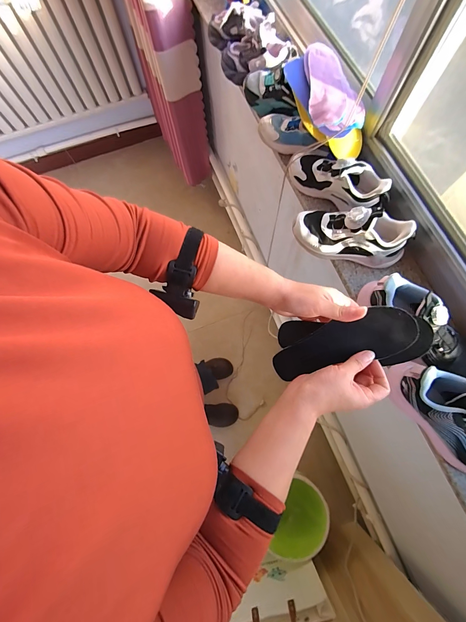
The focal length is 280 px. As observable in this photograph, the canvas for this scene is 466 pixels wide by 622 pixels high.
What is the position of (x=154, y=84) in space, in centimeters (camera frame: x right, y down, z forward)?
(-31.0, -89.4, 109.0)

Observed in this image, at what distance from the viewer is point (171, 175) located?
5.185 ft

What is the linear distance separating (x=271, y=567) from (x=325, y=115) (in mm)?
1280

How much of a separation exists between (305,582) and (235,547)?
0.817 m

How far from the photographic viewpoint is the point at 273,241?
0.853 m

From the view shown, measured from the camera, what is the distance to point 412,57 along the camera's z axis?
1.335 feet

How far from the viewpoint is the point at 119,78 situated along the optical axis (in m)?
1.321

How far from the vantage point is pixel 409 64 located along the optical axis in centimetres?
41.5

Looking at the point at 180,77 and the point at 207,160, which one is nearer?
the point at 180,77

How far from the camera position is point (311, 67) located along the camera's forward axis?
50.4 centimetres

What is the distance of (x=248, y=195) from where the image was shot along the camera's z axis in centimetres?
119.7

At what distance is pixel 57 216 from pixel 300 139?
54.0 centimetres

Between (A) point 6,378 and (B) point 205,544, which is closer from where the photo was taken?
(A) point 6,378

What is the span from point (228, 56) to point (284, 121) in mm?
250

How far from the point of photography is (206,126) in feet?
3.939

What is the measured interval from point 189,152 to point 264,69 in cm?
75.3

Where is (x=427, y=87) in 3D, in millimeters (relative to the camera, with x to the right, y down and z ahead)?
(310, -357, 442)

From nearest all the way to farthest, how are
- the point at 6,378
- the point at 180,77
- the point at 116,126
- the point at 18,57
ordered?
the point at 6,378 < the point at 180,77 < the point at 18,57 < the point at 116,126

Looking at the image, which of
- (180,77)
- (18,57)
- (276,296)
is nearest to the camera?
(276,296)

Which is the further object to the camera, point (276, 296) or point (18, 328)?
point (276, 296)

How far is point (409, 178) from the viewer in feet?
1.688

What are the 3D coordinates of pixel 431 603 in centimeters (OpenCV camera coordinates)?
(48.7, 71.7, 67.7)

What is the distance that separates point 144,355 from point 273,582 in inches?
41.44
